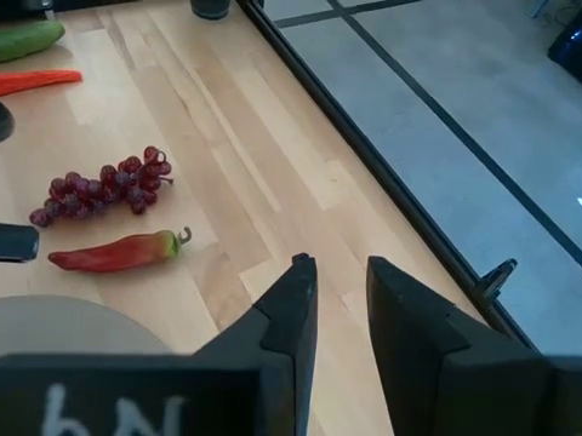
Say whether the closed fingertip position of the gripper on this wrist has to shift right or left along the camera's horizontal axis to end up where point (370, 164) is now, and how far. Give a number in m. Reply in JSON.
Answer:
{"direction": "right", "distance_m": 0.105}

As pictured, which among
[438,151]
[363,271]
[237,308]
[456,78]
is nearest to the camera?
[237,308]

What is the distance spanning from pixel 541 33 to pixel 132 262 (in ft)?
9.81

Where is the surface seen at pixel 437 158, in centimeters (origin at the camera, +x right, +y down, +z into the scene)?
(65.2, -26.8, 172.5)

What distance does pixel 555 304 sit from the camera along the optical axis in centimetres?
135.9

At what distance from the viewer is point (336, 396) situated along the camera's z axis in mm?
403

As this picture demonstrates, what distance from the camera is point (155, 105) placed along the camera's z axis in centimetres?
56.8

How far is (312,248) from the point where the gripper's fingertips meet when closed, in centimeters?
38.3

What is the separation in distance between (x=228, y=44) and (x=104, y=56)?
199 millimetres

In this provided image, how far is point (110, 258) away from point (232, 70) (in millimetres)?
372

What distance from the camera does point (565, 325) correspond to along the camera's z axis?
1.33 metres

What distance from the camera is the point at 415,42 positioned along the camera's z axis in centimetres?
219.5

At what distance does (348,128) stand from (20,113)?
45.5 cm

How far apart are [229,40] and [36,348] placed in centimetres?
54.5

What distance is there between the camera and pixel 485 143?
69.77 inches

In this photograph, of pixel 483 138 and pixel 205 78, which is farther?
pixel 483 138

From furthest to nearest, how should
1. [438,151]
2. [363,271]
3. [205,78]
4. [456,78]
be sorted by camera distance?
[456,78]
[438,151]
[205,78]
[363,271]

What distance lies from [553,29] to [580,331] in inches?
85.03

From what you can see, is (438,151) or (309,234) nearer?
(309,234)

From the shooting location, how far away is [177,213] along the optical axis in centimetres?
48.4

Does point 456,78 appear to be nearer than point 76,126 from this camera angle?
No

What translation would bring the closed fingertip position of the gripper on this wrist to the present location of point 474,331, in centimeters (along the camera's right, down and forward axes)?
(1.9, 0.1, -4.3)

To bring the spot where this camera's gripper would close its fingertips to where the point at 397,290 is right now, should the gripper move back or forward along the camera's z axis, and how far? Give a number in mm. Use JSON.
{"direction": "back", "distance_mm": 25}

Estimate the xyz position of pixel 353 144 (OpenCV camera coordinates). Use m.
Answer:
(0.095, -0.111, 0.590)

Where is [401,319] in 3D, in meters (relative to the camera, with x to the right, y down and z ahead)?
(0.022, 0.020, 0.076)

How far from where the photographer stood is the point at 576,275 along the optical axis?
4.740 feet

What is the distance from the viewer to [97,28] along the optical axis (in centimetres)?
63.0
